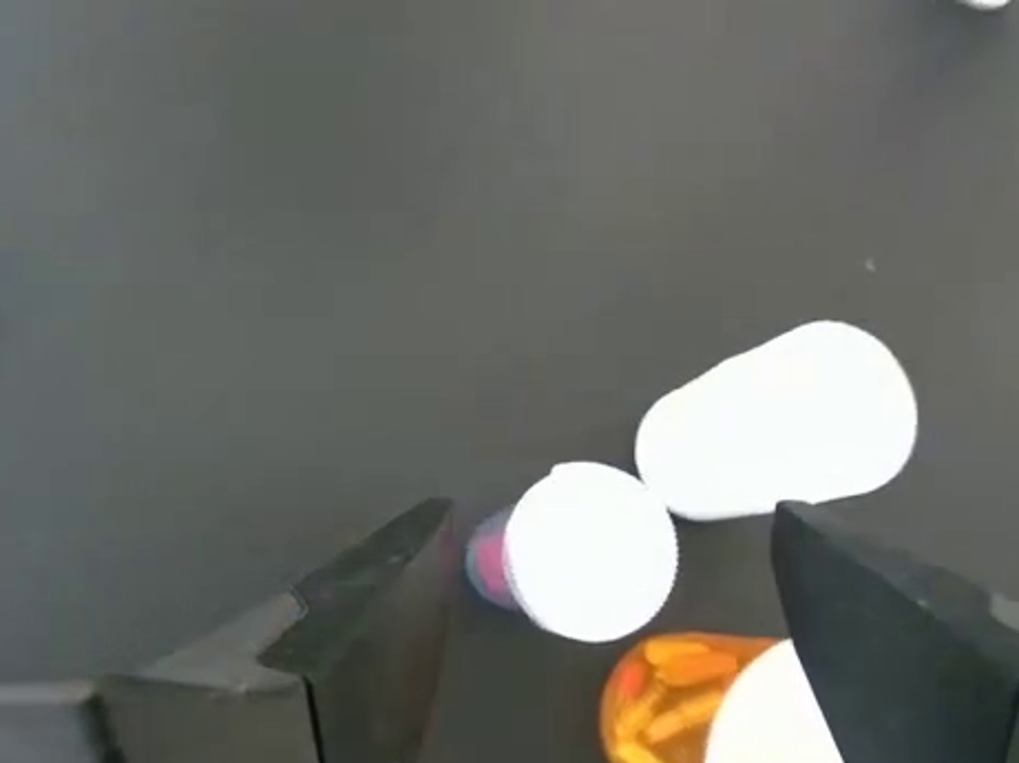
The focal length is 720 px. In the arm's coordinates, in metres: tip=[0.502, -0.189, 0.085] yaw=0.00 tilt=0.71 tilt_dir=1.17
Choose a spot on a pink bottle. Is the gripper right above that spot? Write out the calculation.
Pink bottle: at (586, 549)
Spot straight below the gripper: (614, 530)
Offset right in the image ≈ -0.005 m
Offset up in the image ≈ -0.003 m
Image right, in the arm's axes = (cos(yaw), sin(yaw)) = (cos(0.00), sin(0.00)) = (1.000, 0.000)
Image up, in the arm's axes = (-sin(yaw), cos(yaw)) = (0.000, 1.000)
Move = offset right × image right + offset up × image up = -0.005 × (1.000, 0.000) + (-0.003) × (0.000, 1.000) = (-0.005, -0.003) m
Target = tip + move = (0.502, -0.189) + (-0.005, -0.003) = (0.497, -0.192) m
Length of the move = √((-0.005)² + (-0.003)²) = 0.006 m
Lined up (within 0.02 m)? 0.006 < 0.02, so yes
